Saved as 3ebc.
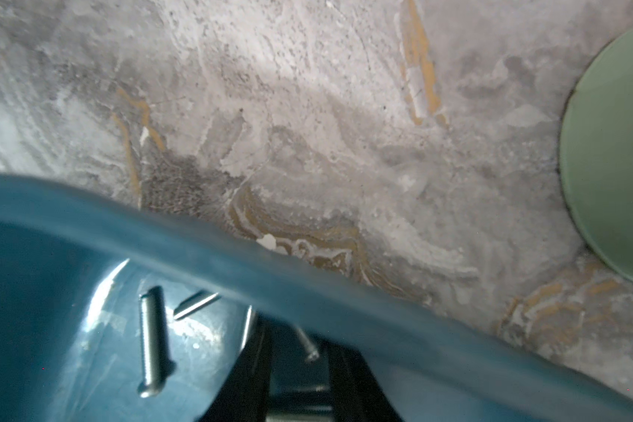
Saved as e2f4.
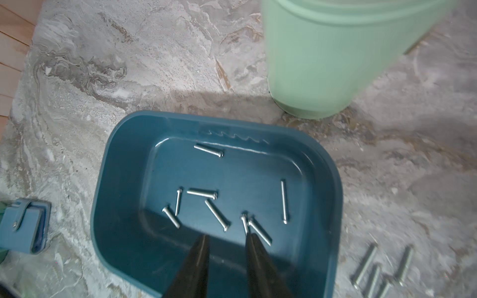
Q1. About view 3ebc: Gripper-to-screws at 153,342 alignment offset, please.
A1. Left: 58 millimeters; down: 3 millimeters.

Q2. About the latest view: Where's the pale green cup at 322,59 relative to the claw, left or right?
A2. Right.

